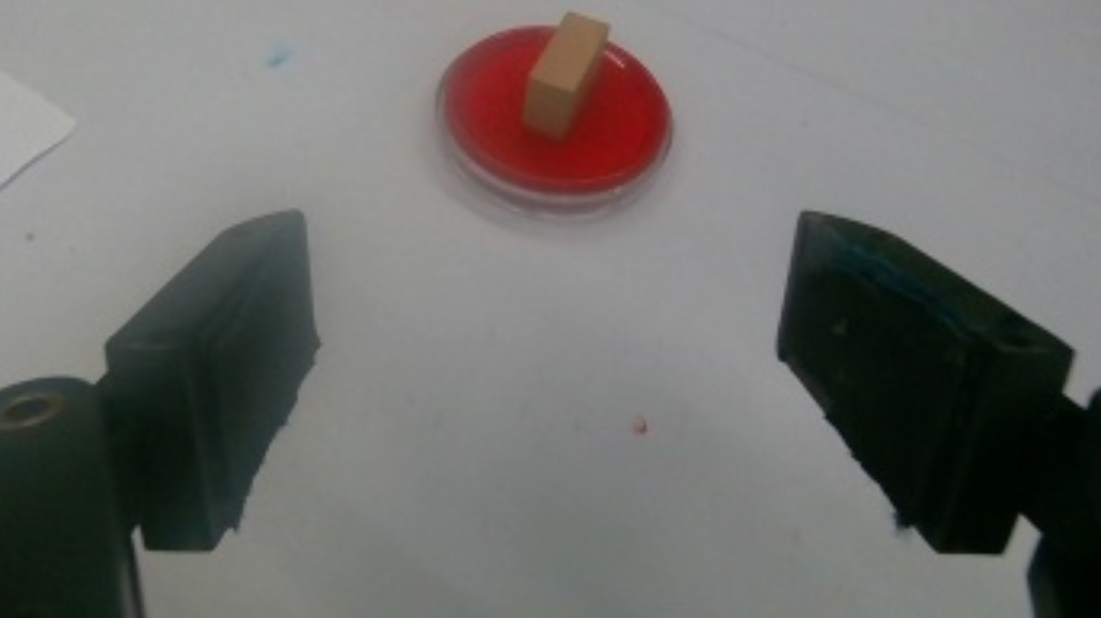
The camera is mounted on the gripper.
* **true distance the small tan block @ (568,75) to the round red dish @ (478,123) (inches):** 1.4
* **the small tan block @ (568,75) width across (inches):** 0.7
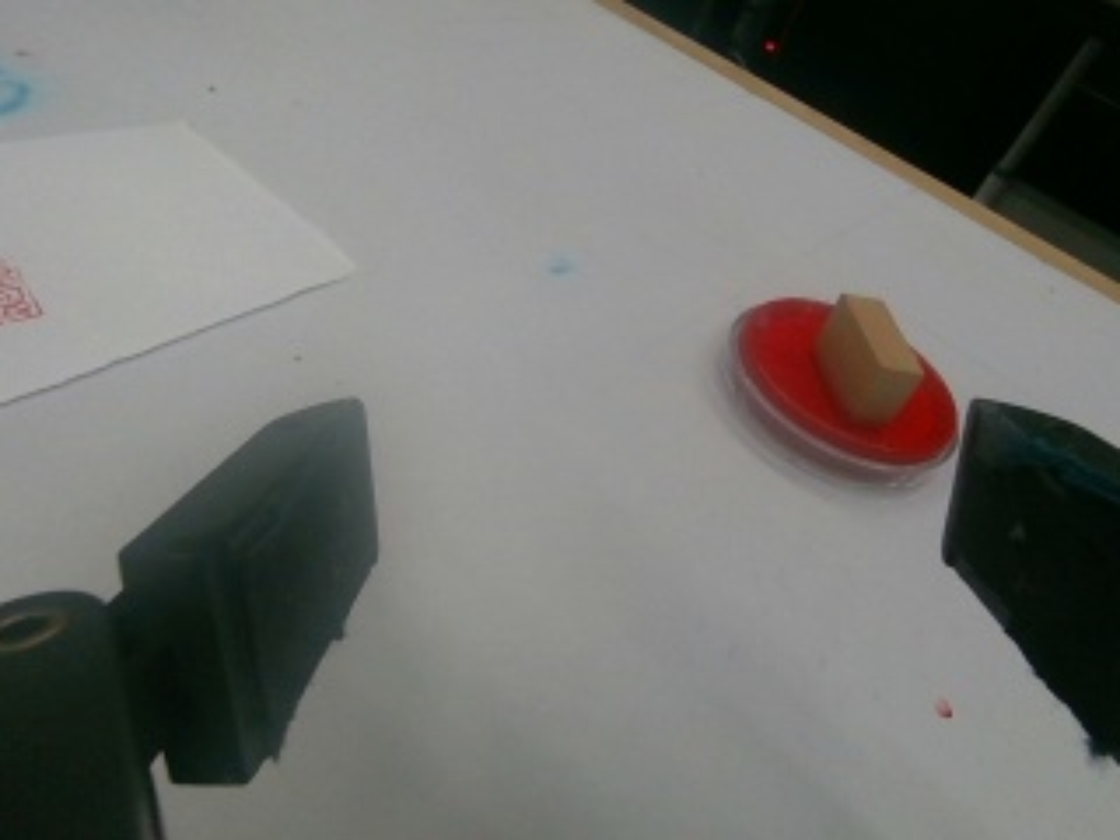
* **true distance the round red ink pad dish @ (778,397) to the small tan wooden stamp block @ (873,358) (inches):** 1.1
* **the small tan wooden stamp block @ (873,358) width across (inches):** 1.0
